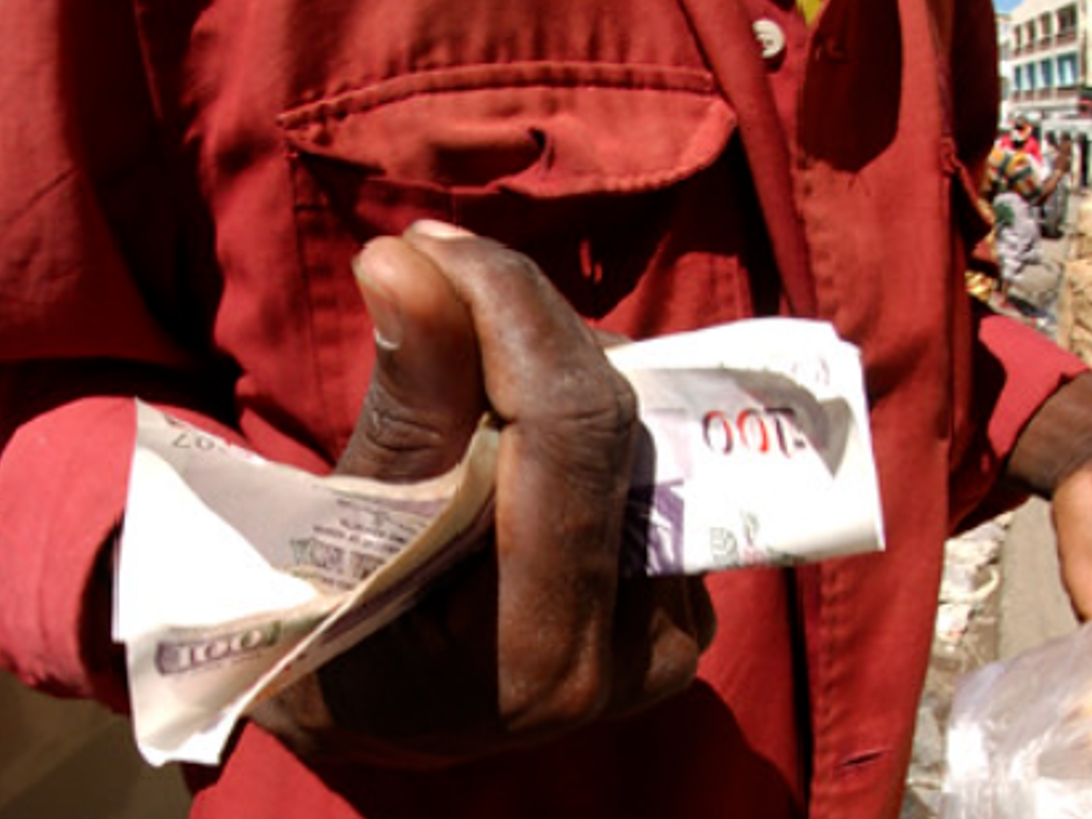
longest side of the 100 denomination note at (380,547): 5.8 inches
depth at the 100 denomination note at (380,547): 11.3 inches
